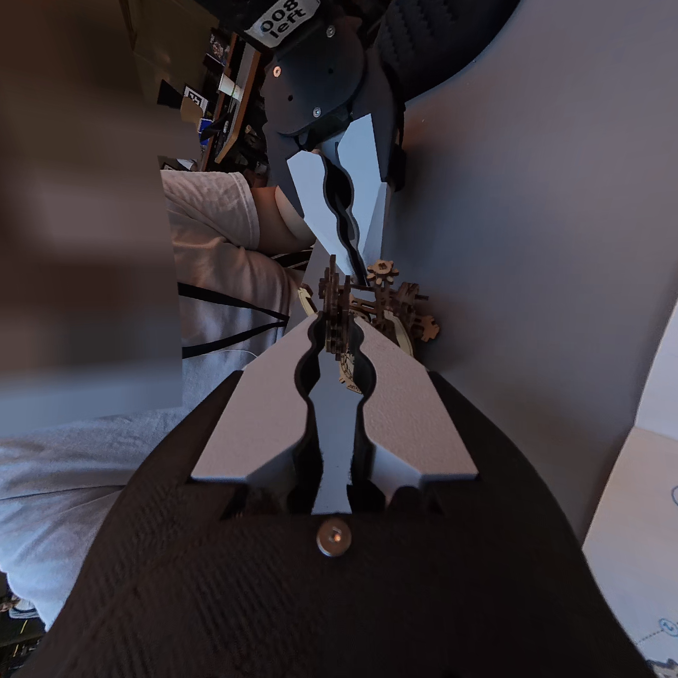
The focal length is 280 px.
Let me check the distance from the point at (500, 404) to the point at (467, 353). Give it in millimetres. Estimated: 33 millimetres.
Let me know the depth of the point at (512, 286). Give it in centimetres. Roughly 15.2 centimetres from the viewpoint.
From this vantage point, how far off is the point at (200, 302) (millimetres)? 366 millimetres or so.
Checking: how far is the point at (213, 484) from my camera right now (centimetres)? Around 6.3 centimetres.
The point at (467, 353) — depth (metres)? That's 0.165 metres.
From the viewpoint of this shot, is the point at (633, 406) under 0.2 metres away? yes
